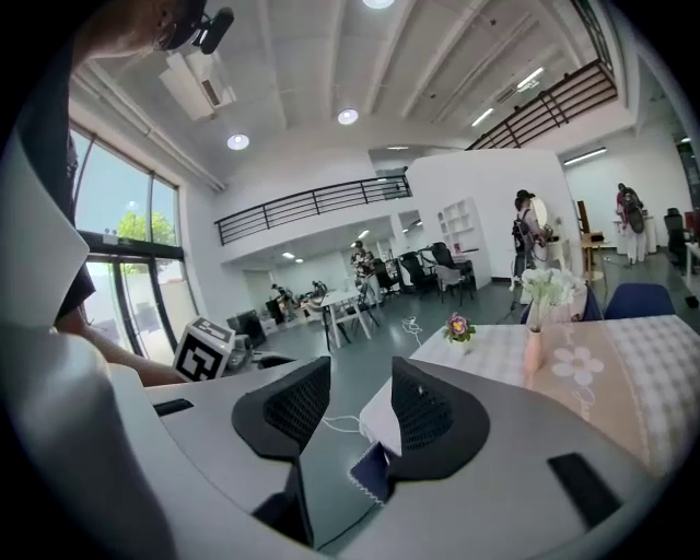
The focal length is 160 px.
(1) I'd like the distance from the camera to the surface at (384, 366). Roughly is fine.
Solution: The depth is 67 inches.
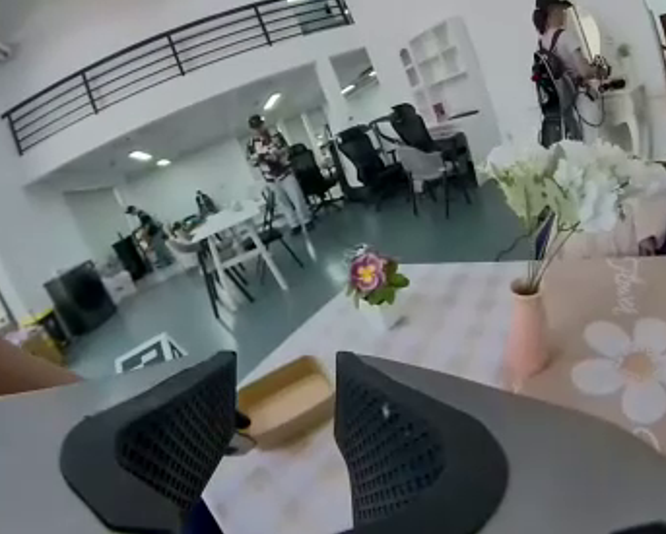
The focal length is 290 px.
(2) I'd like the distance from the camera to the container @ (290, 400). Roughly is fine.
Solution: The depth is 19 inches.
